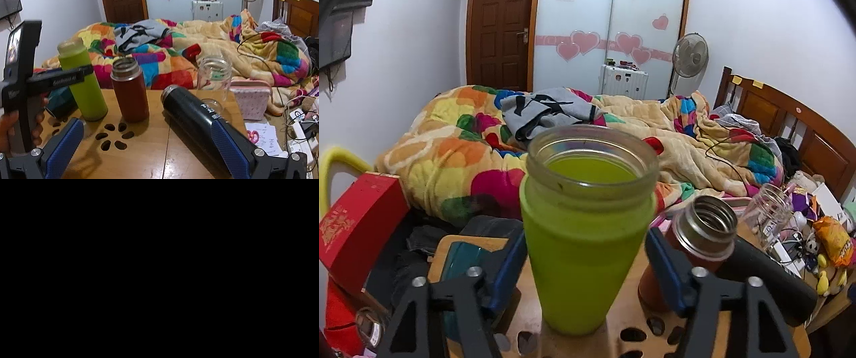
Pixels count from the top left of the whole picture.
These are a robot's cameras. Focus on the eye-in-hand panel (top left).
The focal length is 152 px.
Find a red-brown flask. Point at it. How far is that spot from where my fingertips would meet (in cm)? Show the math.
Where the fingertips would meet: pixel (147, 119), depth ≈ 12.9 cm
Red-brown flask: pixel (130, 94), depth ≈ 27.0 cm
Ahead = object depth - fingertip depth = 27.0 - 12.9 = 14.1 cm
Right of the fingertips ≈ -2.8 cm
Down from the fingertips ≈ -0.7 cm
Distance = √(ahead² + right² + down²) = √(14.1² + (-2.8)² + (-0.7)²) = 14.4 cm
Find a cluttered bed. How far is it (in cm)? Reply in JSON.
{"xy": [198, 47], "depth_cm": 63.3}
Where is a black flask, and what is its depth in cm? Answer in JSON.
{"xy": [198, 125], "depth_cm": 22.1}
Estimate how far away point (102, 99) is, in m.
0.331
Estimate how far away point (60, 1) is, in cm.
161.4
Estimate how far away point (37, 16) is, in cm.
125.6
